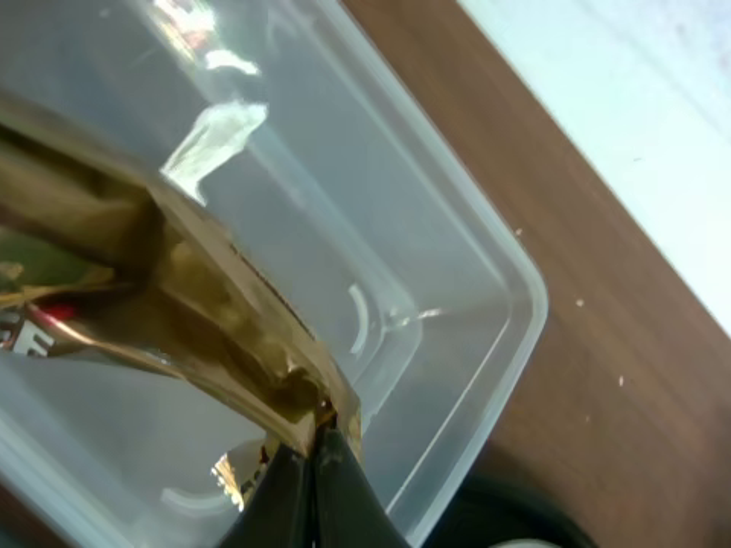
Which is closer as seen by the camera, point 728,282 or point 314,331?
point 314,331

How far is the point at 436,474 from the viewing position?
0.186m

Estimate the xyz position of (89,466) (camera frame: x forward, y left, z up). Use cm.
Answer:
(20.7, 12.3, -8.6)

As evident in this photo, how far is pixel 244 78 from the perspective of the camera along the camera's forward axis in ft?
0.885

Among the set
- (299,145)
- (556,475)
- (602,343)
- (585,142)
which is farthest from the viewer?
(585,142)

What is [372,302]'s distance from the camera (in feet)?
0.998

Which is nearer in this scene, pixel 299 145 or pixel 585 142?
pixel 299 145

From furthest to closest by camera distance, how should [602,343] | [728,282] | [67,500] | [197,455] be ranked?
[728,282]
[602,343]
[197,455]
[67,500]

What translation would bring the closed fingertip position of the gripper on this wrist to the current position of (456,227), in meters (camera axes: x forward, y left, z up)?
(0.142, -0.052, 0.056)

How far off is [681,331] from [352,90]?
0.421m

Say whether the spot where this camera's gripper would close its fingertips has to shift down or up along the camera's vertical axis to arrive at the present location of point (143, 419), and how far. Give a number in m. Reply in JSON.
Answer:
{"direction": "down", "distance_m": 0.035}

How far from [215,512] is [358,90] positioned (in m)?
0.207

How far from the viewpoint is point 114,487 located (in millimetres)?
210

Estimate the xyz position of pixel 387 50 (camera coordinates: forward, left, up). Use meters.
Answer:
(0.366, -0.015, 0.164)

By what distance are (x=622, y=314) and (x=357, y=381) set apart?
0.275 meters

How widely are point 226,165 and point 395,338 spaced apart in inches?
5.63

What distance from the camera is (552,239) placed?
41.7cm

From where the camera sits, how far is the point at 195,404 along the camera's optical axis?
0.237 m

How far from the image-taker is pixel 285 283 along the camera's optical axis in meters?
0.279

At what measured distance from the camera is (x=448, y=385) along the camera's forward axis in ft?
0.761

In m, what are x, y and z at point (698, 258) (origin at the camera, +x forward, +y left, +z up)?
(0.479, -0.302, 0.014)

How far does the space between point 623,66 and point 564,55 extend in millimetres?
43

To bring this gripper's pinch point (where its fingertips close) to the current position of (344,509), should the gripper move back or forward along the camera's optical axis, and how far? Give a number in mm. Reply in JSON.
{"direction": "back", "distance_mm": 32}

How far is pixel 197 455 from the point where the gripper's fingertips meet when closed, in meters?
0.164

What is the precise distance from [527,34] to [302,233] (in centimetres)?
26.2

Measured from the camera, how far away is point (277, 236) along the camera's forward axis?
0.282m

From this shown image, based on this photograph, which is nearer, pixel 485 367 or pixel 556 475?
pixel 485 367
